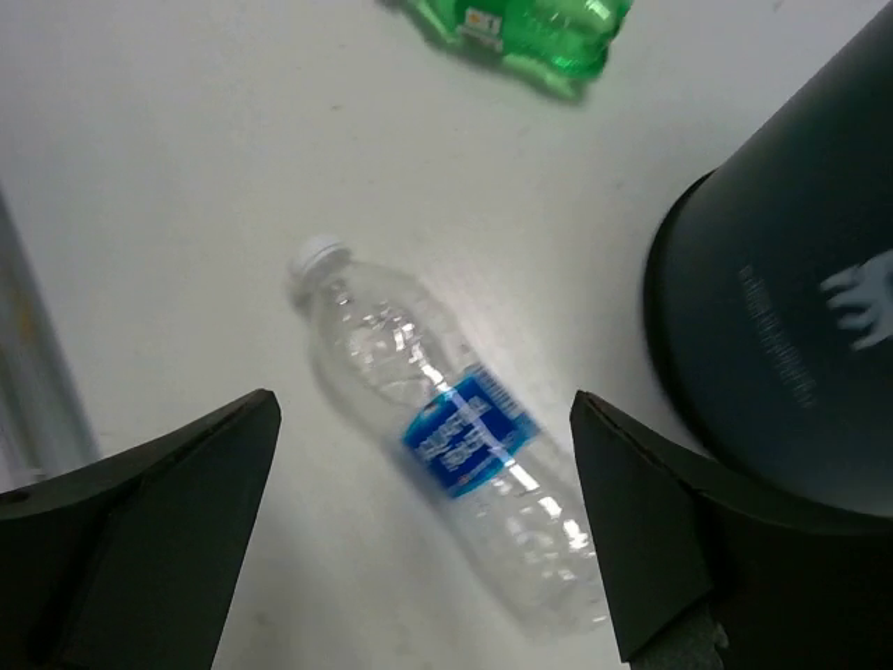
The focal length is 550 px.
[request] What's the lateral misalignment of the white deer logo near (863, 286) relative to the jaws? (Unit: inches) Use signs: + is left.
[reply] -5.8
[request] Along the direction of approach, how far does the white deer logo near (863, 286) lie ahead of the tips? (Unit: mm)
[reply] 50
